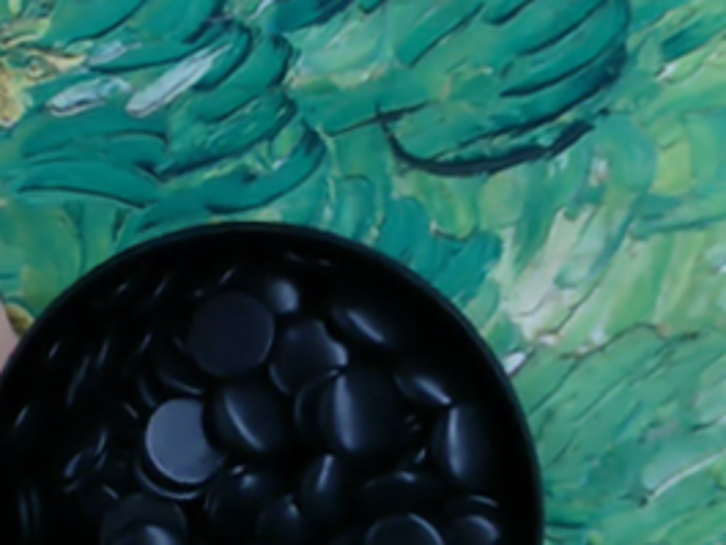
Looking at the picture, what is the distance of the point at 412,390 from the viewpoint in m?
0.283

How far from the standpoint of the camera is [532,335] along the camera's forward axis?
1.058ft

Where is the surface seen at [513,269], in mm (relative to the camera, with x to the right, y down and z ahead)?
(38, -1, 323)

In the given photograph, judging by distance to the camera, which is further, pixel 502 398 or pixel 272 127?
pixel 272 127

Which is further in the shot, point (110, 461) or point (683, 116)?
point (683, 116)

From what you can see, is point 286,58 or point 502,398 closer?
point 502,398

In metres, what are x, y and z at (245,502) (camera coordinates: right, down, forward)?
(-0.027, 0.053, 0.284)

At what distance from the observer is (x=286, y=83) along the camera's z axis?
1.059ft

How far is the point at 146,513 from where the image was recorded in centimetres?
28.5

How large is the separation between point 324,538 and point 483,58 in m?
0.129

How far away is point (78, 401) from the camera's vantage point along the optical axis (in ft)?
0.931

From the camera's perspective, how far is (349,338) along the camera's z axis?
28.6cm

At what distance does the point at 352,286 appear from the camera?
287 millimetres

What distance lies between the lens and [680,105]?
32.5 cm

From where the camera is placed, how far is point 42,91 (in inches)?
12.62

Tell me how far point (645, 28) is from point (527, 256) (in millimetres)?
65

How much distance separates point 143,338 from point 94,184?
54mm

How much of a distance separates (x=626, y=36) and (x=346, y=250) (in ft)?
0.327

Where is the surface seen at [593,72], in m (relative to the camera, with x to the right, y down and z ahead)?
(0.058, -0.051, 0.324)

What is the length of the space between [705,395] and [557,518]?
0.160ft

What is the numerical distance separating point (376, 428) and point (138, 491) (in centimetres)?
5.8
